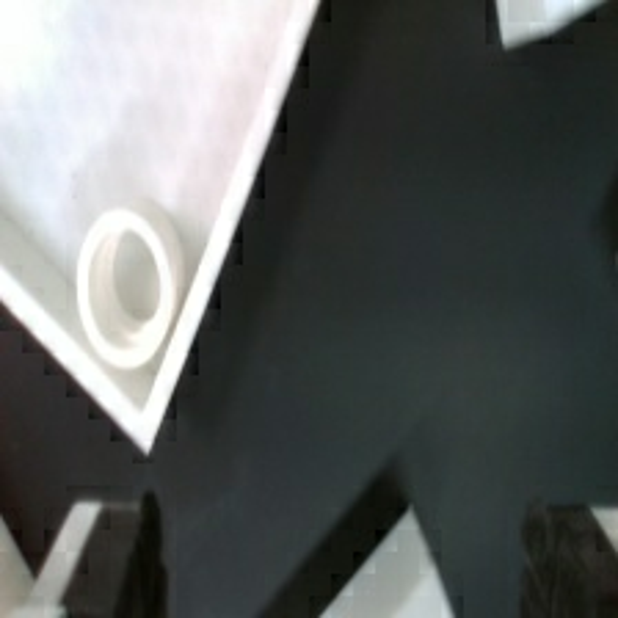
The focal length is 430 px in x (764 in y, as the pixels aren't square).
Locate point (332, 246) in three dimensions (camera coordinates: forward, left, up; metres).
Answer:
(0.194, -0.008, 0.014)

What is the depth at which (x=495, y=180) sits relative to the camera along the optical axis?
0.200m

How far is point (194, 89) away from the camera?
178 mm

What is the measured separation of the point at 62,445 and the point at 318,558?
11.9cm

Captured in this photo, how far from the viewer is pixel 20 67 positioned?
17.0 centimetres

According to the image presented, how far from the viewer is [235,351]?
19.4 centimetres

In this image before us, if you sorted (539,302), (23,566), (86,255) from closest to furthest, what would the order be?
1. (86,255)
2. (23,566)
3. (539,302)

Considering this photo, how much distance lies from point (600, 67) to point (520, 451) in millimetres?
108

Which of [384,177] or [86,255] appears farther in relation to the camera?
[384,177]

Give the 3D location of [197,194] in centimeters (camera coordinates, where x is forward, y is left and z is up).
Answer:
(18.3, 4.9, 2.6)

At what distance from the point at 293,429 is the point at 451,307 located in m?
0.080

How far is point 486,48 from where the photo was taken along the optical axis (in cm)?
19.2

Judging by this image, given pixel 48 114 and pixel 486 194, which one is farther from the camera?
pixel 486 194

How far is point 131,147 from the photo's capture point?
0.583 feet

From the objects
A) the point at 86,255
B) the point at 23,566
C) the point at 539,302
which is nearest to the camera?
the point at 86,255

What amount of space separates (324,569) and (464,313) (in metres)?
0.098

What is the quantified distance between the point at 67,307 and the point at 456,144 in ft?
0.544

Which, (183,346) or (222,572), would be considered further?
(222,572)

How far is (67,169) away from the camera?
17.6 centimetres

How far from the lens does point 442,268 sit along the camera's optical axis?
0.202m

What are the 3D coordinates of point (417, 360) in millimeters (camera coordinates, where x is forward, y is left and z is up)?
(206, -50, -15)

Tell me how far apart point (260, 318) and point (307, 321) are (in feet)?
0.069

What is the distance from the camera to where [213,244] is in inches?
6.34
